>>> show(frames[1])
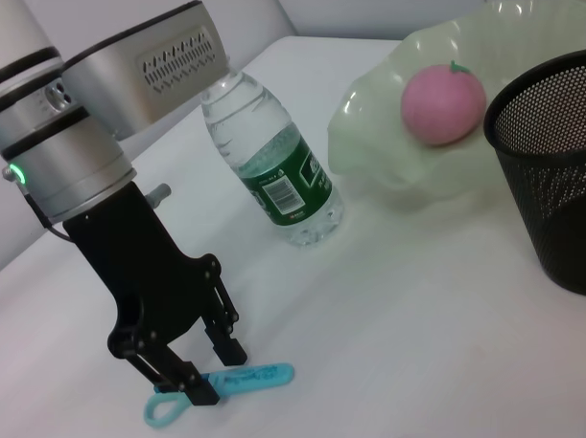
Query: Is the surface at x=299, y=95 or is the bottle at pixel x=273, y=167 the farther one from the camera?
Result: The surface at x=299, y=95.
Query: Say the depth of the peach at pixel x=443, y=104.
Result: Around 442 mm.
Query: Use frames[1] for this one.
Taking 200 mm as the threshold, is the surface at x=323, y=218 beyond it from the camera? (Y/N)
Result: Y.
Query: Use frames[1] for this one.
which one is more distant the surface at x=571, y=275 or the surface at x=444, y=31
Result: The surface at x=444, y=31.
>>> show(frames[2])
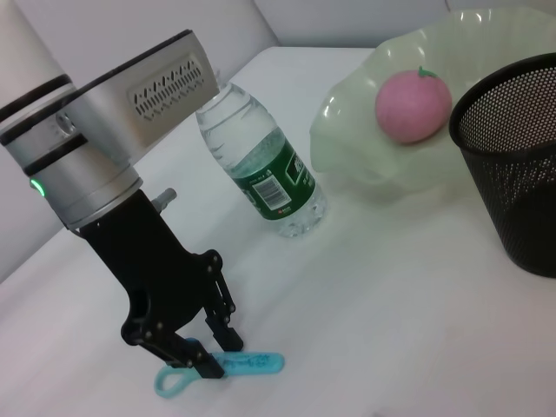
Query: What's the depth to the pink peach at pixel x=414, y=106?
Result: Around 445 mm.
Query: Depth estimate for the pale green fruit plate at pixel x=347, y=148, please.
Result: Around 490 mm.
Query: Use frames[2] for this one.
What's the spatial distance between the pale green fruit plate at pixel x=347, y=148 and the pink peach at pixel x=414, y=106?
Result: Around 74 mm.
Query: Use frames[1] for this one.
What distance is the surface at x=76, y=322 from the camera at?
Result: Around 585 mm.
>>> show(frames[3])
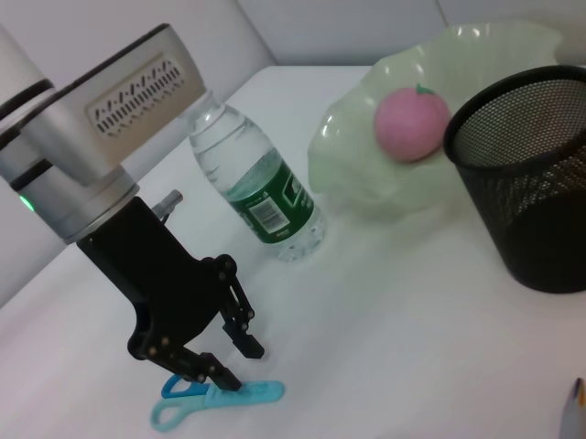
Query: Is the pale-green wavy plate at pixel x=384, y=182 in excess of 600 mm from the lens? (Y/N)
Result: N.
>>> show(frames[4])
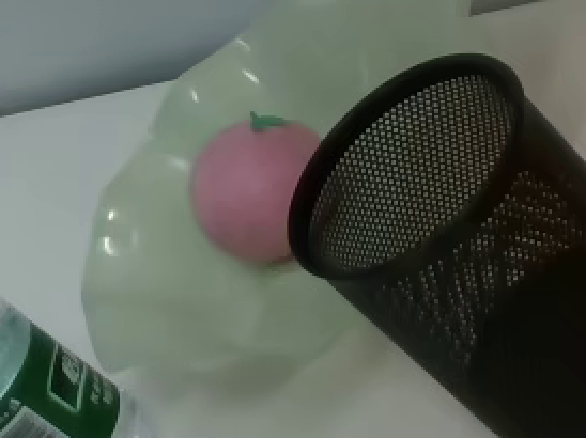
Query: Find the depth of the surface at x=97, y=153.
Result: Around 800 mm.
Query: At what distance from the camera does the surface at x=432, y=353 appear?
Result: Around 394 mm.
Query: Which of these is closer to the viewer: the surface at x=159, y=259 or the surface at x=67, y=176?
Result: The surface at x=159, y=259.
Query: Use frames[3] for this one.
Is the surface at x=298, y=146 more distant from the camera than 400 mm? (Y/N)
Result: Y.
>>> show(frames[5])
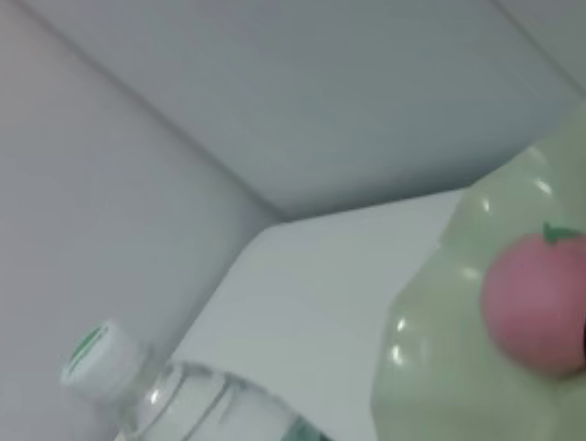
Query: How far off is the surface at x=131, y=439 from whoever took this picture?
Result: Around 519 mm.
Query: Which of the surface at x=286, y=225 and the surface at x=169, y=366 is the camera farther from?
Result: The surface at x=286, y=225.
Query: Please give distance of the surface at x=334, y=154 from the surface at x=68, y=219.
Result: Around 212 mm.
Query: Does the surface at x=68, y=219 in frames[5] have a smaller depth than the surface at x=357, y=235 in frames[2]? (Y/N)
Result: N.
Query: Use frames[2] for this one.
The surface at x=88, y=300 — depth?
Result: Around 605 mm.
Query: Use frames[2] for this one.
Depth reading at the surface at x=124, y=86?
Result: Around 281 mm.
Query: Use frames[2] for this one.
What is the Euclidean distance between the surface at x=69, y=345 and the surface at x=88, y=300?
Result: Around 62 mm.
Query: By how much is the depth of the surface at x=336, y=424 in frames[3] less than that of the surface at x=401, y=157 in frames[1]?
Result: 140 mm.
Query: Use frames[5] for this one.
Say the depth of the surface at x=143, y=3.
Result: Around 859 mm.
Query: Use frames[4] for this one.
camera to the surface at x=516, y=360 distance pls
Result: Around 389 mm.
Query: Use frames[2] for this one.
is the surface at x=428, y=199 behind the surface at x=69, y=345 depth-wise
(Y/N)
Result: N.
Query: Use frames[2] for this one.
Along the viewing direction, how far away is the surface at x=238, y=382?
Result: Around 391 mm.
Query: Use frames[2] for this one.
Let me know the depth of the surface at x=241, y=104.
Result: Around 414 mm.
